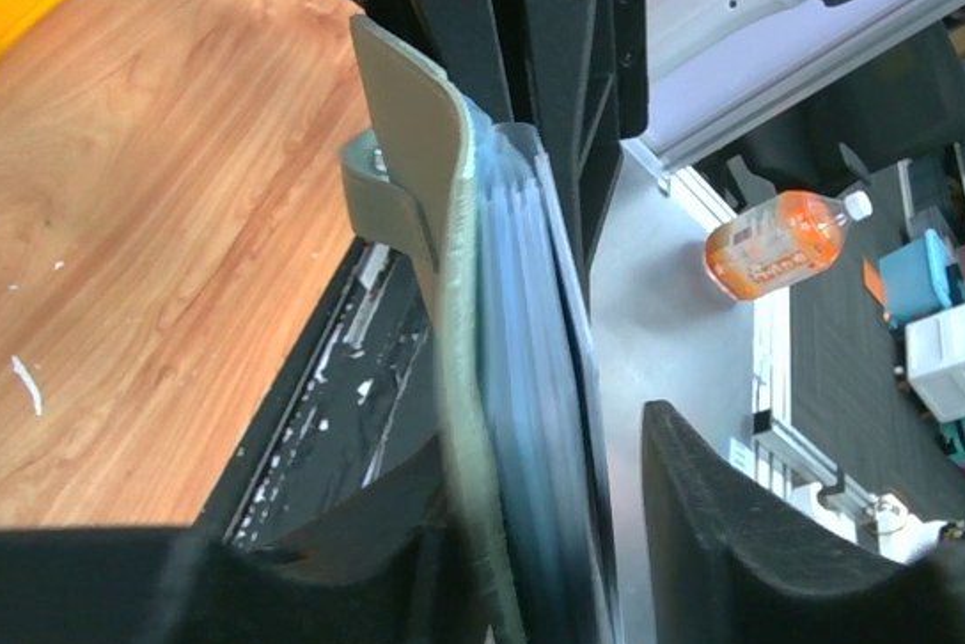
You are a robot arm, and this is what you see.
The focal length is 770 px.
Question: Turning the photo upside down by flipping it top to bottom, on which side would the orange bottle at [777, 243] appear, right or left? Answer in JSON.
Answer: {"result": "right"}

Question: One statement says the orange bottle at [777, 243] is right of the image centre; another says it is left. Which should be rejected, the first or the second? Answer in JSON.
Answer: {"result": "the second"}

